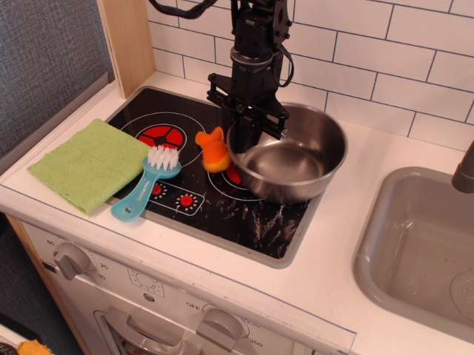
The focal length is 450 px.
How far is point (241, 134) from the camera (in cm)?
46.7
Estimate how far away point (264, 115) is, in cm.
46.2
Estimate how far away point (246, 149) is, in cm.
47.7
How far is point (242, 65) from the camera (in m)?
0.428
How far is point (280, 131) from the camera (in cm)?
44.4
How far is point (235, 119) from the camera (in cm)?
48.9
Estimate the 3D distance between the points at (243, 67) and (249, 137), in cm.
7.3
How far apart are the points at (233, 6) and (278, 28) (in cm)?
4.5
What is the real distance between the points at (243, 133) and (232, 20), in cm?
11.2
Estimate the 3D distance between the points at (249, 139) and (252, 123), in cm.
2.0
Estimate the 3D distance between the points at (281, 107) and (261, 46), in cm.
6.5
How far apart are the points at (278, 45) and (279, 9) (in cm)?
4.0
